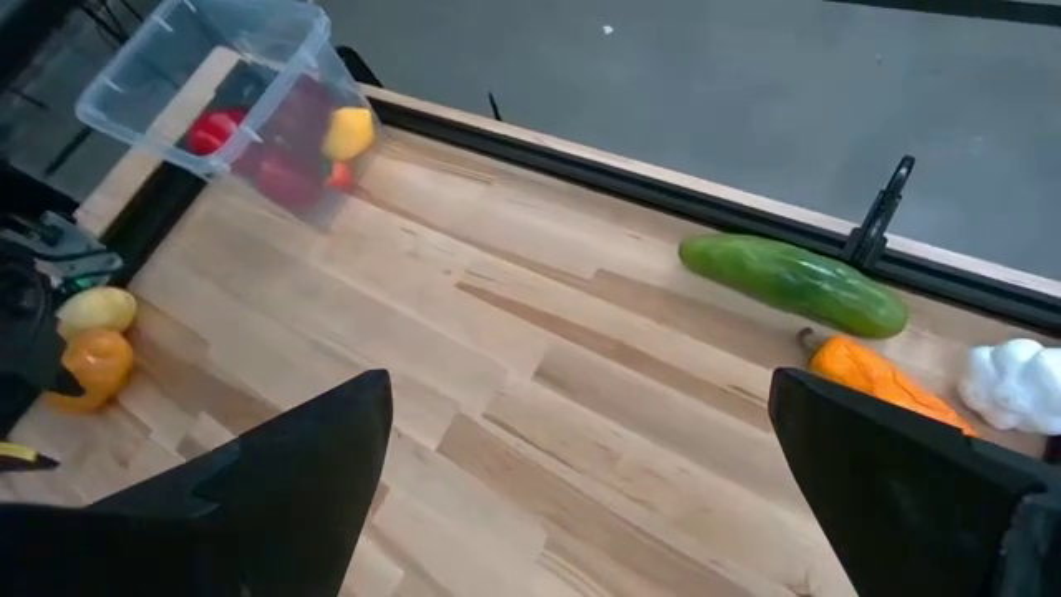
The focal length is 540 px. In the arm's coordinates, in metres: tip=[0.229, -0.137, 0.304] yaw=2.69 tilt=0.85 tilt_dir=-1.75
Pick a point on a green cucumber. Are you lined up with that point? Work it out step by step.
Green cucumber: pixel (808, 284)
Going straight down, the gripper lands at: (688, 510)
Gap right in the image ≈ 0.103 m
Gap up in the image ≈ 0.145 m
Image right, in the arm's axes = (cos(yaw), sin(yaw)) = (cos(2.69), sin(2.69)) = (-0.900, 0.436)
Image up, in the arm's axes = (-sin(yaw), cos(yaw)) = (-0.436, -0.900)
Move = gap right × image right + gap up × image up = 0.103 × (-0.900, 0.436) + 0.145 × (-0.436, -0.900) = (-0.156, -0.086) m
Goal = tip + move = (0.229, -0.137) + (-0.156, -0.086) = (0.073, -0.223) m
Length of the move = √((-0.156)² + (-0.086)²) = 0.178 m
Lined up (within 0.02 m)? 0.178 ≥ 0.02, so no
